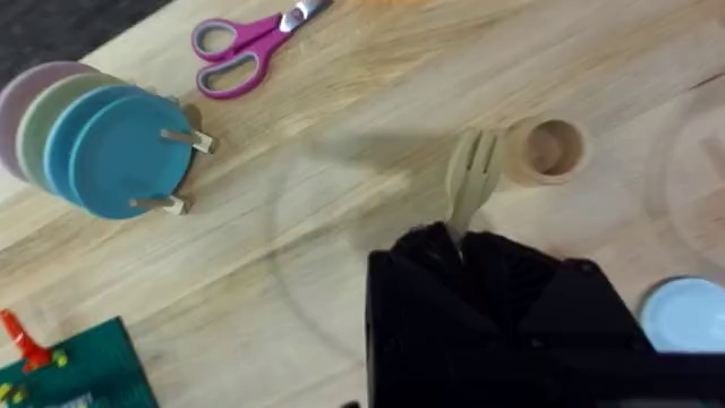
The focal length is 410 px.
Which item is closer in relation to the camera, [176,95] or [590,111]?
[590,111]

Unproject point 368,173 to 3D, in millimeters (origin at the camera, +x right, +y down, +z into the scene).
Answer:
(9, -33, 398)

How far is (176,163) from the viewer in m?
0.394

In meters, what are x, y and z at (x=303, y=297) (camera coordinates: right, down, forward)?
(-0.056, 0.089, 0.410)

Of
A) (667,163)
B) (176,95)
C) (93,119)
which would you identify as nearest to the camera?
(93,119)

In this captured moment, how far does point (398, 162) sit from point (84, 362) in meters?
0.388

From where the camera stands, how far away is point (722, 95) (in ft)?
1.187

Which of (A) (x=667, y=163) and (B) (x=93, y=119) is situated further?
(A) (x=667, y=163)

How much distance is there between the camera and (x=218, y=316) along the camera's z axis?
1.378 feet

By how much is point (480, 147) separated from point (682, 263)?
300 mm

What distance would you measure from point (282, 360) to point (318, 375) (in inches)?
1.54

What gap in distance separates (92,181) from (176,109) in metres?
0.091

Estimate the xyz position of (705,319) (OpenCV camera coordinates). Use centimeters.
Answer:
(30.6, 9.8, 36.5)

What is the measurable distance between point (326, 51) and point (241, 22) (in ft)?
0.294

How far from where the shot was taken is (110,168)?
0.331 metres

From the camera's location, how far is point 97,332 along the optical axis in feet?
1.419

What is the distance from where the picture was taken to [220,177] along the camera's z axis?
16.31 inches

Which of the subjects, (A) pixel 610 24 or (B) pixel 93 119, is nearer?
(B) pixel 93 119

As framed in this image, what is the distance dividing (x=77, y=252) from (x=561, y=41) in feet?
1.714

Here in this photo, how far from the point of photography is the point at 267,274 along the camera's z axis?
41.3cm

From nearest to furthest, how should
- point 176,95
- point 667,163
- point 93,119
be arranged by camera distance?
point 93,119, point 667,163, point 176,95

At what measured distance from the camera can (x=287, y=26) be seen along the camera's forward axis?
0.390 metres

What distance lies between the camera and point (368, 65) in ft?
1.292
